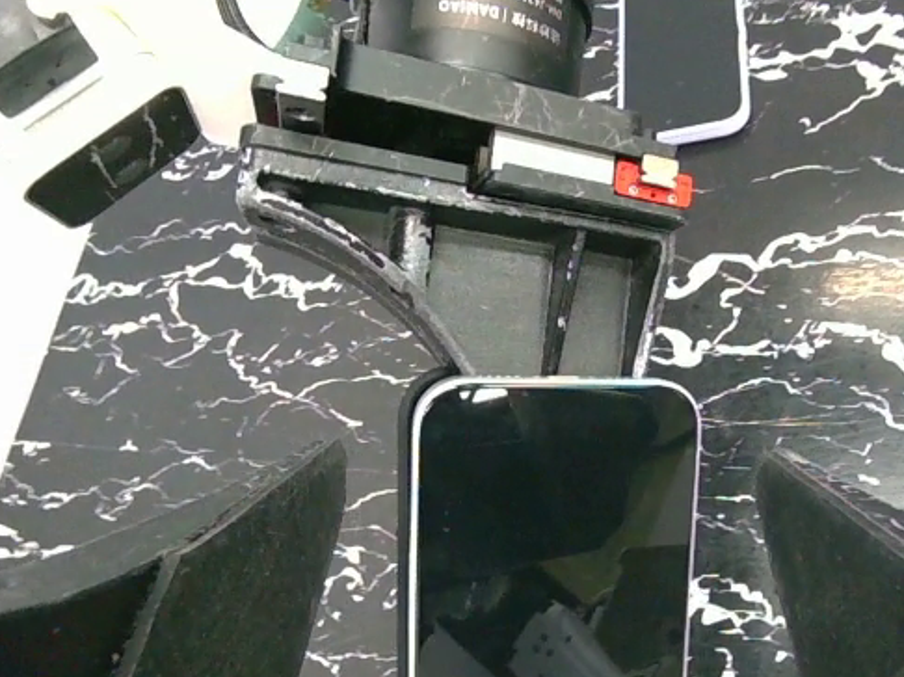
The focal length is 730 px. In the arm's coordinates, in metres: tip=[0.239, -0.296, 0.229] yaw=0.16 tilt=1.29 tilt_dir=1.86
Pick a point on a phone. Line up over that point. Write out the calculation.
Phone: pixel (547, 538)
Spot straight below the gripper: (594, 497)
Gap right in the image: about -0.011 m
Gap up in the image: about -0.009 m
Image right, in the arm's axes = (cos(yaw), sin(yaw)) = (cos(0.16), sin(0.16)) = (0.987, 0.159)
Image up, in the arm's axes = (-sin(yaw), cos(yaw)) = (-0.159, 0.987)
Move = gap right * image right + gap up * image up = -0.011 * (0.987, 0.159) + (-0.009) * (-0.159, 0.987) = (-0.009, -0.011) m
Goal = tip + move = (0.239, -0.296) + (-0.009, -0.011) = (0.230, -0.307) m
Distance to move = sqrt((-0.009)^2 + (-0.011)^2) = 0.014 m
Lined up already (within 0.02 m)? 0.014 < 0.02, so yes
